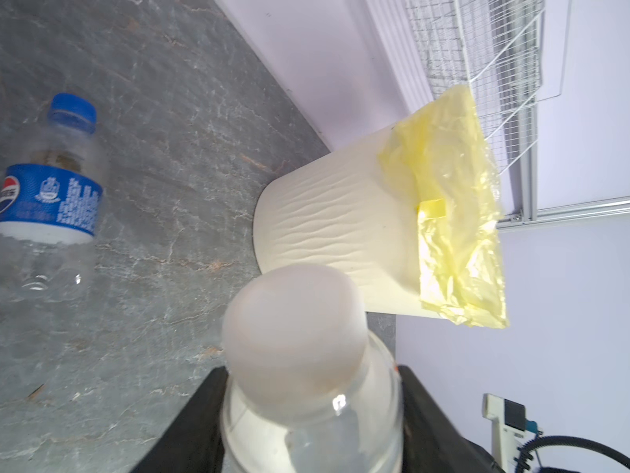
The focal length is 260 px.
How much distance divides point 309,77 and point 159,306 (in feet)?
1.560

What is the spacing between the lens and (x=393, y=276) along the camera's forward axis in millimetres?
286

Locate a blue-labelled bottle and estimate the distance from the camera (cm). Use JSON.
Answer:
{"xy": [41, 204], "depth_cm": 18.0}

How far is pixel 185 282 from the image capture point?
31.5 cm

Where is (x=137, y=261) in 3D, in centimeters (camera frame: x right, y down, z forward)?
(-18.9, 2.4, 27.5)

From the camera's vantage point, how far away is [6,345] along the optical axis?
0.195 m

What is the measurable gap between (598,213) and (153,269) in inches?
41.14

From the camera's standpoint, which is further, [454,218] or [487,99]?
[487,99]

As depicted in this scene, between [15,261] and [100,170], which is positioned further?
[100,170]

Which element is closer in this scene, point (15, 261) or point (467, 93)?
point (15, 261)

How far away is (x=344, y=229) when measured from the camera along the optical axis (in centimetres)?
30.7

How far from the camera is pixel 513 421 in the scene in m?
0.374

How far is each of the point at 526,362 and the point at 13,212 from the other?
3.221 ft

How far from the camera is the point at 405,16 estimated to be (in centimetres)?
43.9

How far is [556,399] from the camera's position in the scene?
66.4 cm

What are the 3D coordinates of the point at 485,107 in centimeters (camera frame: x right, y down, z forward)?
(34.6, -24.6, 55.0)

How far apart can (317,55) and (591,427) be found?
0.956 metres

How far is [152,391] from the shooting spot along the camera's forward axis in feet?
0.893
